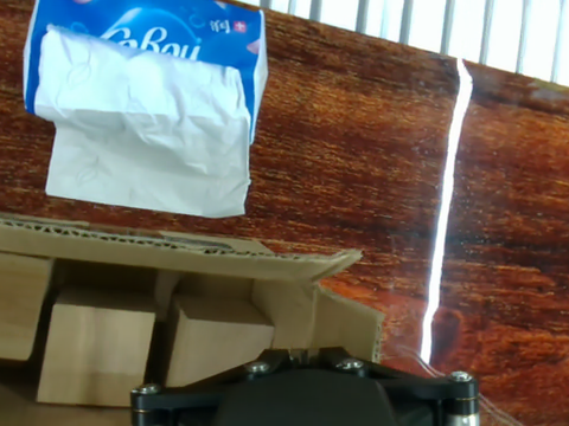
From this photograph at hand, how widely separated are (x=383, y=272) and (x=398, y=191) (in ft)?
0.238

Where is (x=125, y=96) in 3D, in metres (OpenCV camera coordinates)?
(-0.099, -0.073, 0.342)

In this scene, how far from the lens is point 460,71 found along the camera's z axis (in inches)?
18.52

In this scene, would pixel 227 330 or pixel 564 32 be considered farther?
pixel 564 32

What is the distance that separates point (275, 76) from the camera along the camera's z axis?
42.2 centimetres

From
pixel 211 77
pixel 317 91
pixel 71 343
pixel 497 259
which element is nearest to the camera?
pixel 71 343

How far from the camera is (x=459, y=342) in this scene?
49.1cm

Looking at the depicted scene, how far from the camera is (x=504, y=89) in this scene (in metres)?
0.485

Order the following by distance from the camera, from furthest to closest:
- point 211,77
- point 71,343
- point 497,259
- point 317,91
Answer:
point 497,259 > point 317,91 > point 211,77 > point 71,343

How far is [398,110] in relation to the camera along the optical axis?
45.5 cm

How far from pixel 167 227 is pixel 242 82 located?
0.123 m

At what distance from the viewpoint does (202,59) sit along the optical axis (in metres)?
0.353

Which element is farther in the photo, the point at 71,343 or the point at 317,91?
the point at 317,91

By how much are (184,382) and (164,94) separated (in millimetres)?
187

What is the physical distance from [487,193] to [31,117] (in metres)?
0.379

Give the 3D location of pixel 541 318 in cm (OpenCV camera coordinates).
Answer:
(25.2, 10.4, 51.7)

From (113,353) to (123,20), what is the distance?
0.208 m

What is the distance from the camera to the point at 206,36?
1.158ft

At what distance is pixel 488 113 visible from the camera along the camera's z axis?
0.482m

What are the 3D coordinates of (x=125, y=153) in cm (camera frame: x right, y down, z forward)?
(-11.2, -4.2, 38.4)

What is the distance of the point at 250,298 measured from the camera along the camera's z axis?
1.370 feet

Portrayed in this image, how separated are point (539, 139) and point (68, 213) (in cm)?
41.7
